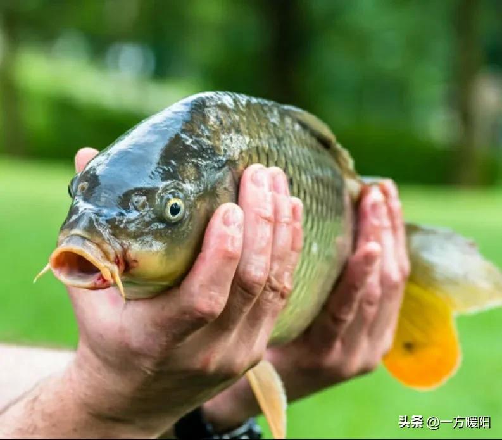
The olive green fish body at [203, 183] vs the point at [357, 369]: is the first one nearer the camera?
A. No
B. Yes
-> B.
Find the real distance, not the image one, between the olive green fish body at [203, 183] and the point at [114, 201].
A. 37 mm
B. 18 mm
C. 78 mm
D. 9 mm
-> C.
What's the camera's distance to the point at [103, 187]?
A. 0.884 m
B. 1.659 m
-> A.
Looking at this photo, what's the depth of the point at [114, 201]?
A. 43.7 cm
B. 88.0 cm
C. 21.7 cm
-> B.
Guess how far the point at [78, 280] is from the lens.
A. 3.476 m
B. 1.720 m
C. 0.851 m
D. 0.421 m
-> C.
